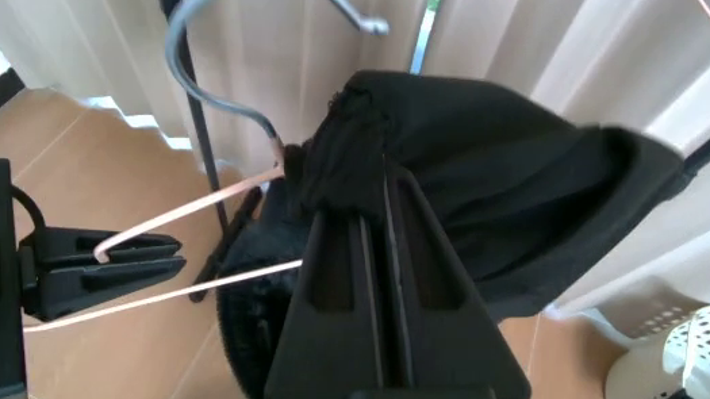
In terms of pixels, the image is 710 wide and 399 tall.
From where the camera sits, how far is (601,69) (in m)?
0.737

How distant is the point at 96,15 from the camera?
3.656ft

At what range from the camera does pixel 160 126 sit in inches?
58.61

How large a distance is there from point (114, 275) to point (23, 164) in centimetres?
150.6

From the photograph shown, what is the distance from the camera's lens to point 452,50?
73.7 centimetres

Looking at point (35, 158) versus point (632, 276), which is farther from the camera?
point (35, 158)

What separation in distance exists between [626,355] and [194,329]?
1.172m

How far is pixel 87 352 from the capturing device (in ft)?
3.688

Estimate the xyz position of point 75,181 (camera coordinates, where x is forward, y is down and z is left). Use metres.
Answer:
(1.402, -0.058, 0.922)

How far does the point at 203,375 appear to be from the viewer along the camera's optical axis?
3.718ft

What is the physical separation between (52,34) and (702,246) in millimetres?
1738

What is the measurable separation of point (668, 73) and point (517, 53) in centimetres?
21.2

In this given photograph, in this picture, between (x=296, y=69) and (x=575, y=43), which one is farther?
(x=296, y=69)

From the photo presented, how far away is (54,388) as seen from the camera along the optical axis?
1.068 meters

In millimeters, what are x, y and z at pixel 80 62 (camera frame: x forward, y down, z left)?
(1328, -430, 862)

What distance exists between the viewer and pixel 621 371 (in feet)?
3.817

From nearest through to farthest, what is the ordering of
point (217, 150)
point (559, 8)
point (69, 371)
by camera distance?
point (559, 8) < point (69, 371) < point (217, 150)

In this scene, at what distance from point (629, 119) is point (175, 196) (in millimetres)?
1248

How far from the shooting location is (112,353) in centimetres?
113.0

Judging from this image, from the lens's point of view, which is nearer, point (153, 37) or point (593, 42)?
point (593, 42)

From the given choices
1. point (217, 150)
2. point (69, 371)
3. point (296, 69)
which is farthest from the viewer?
point (217, 150)

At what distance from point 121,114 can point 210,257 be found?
0.685m

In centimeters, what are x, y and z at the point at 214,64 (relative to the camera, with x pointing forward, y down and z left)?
(108.6, -34.1, 35.3)
